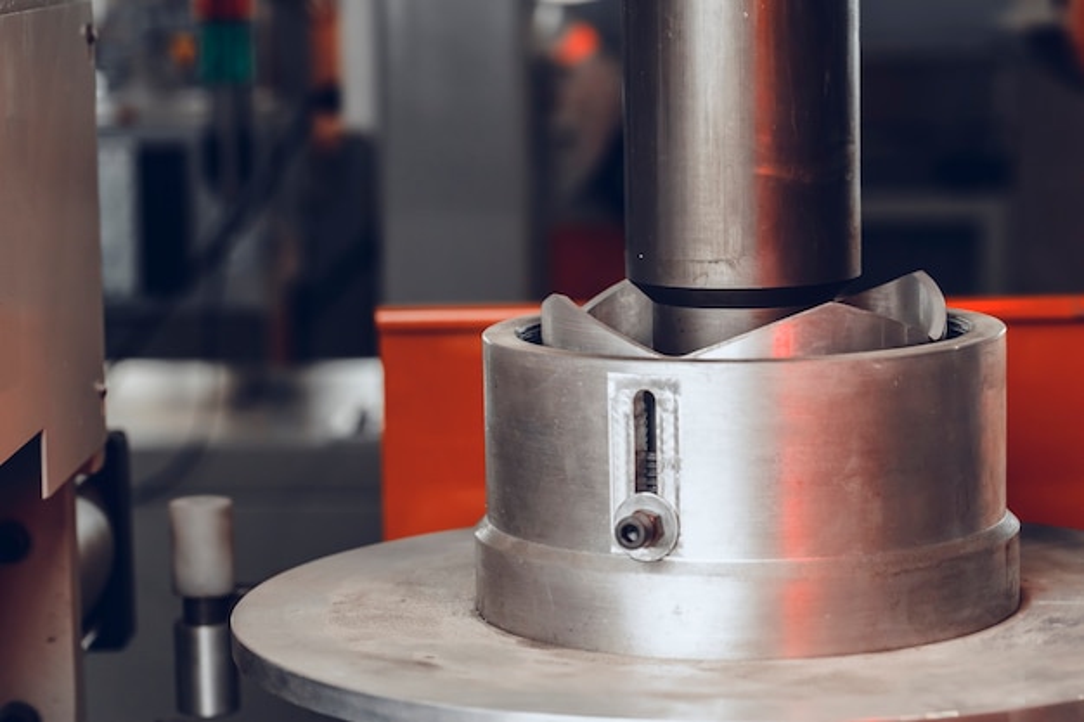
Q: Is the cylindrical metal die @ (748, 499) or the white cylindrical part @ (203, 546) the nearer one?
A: Of the cylindrical metal die @ (748, 499) and the white cylindrical part @ (203, 546), the camera is closer to the cylindrical metal die.
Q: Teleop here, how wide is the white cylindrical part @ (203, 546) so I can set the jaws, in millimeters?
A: The span of the white cylindrical part @ (203, 546) from edge to edge is 25 millimeters.
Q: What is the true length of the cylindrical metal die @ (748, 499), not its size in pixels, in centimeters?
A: The physical length of the cylindrical metal die @ (748, 499) comes to roughly 18.6 centimeters.
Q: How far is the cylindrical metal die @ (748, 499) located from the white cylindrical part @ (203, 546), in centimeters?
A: The distance from the cylindrical metal die @ (748, 499) to the white cylindrical part @ (203, 546) is 30.0 centimeters.
